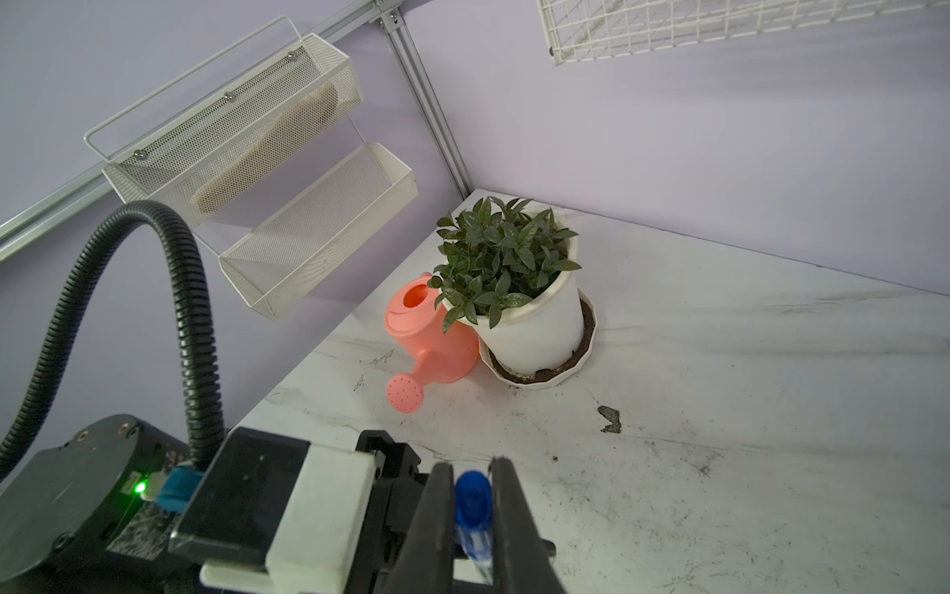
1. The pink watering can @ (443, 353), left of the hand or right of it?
left
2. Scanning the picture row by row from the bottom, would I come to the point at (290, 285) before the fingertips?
no
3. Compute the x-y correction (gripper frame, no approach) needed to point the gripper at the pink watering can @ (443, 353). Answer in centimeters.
3.7 left / 17.8 down
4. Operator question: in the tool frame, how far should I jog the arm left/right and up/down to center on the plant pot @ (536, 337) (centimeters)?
7.1 right / 11.9 down
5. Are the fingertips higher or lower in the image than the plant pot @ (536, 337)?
lower
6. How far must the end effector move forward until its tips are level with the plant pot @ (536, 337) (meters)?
0.245
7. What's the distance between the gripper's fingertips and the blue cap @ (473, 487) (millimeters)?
13
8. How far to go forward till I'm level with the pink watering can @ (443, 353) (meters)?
0.296
